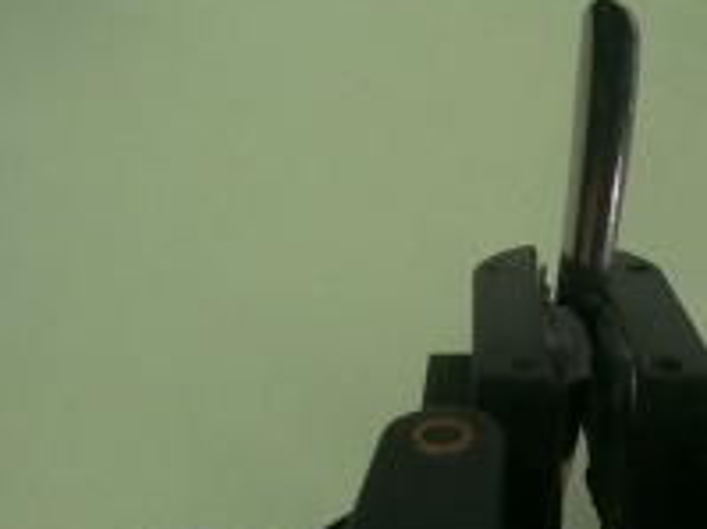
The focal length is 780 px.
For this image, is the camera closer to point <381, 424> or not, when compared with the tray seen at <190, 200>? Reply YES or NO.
YES
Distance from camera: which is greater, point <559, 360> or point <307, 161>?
point <307, 161>
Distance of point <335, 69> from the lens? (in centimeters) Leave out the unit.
20.9
